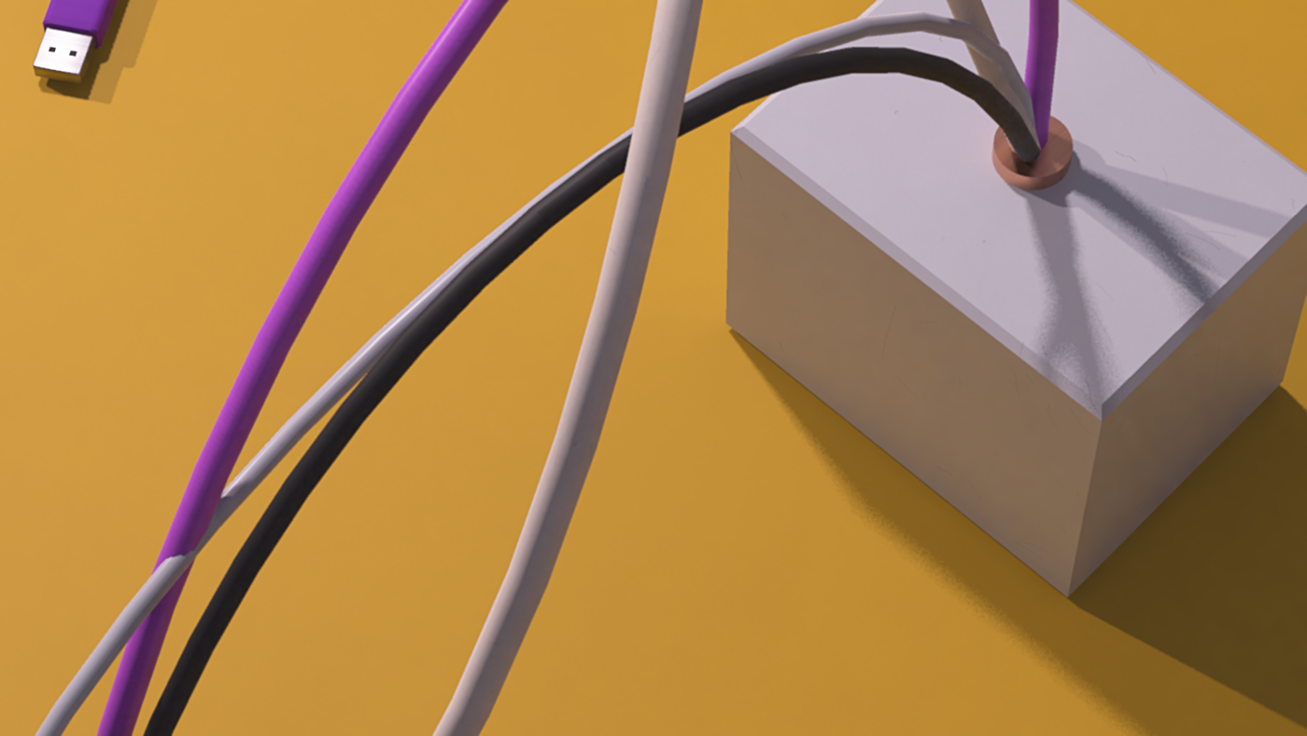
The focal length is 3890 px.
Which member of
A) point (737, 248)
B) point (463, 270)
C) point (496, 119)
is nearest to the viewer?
point (463, 270)

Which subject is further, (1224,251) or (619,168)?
(1224,251)

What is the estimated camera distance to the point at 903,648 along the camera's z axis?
2.880 ft

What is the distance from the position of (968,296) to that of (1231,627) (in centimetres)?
11.2

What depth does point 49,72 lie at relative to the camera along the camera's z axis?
952mm

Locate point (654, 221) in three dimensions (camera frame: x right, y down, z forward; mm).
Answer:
(0, -22, 596)

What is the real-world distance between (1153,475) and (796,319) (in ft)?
0.290

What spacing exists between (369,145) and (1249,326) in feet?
0.851

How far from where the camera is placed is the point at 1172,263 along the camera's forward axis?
0.829 metres

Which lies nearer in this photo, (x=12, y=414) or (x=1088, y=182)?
(x=1088, y=182)

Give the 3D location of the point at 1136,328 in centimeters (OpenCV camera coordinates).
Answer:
(10.2, -0.8, 82.1)

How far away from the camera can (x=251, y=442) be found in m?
0.905

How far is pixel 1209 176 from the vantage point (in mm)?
840

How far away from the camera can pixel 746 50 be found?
0.960 metres

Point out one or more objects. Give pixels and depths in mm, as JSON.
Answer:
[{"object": "plug", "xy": [72, 37], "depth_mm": 955}]

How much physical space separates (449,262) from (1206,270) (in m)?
0.195

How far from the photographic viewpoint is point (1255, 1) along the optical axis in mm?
967

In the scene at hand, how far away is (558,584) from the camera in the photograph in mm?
886
